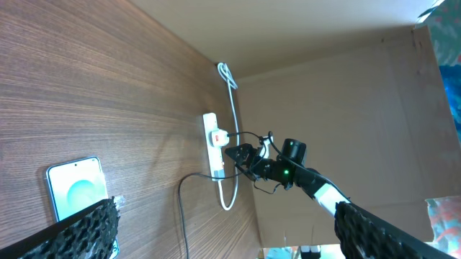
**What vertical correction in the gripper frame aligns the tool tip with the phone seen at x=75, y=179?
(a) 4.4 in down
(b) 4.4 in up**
(a)

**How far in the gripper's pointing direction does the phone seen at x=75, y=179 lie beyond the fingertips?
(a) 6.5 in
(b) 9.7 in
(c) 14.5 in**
(a)

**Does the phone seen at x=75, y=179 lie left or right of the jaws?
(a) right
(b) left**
(b)

